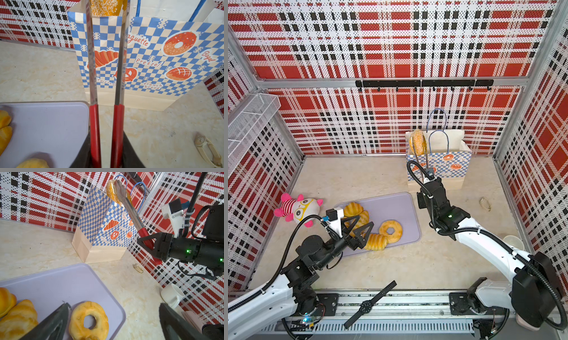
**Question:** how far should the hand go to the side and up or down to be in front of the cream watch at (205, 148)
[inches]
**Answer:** 11.4 in to the right and 7.8 in down.

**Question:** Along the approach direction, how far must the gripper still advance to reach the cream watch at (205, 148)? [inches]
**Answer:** About 3.8 in.

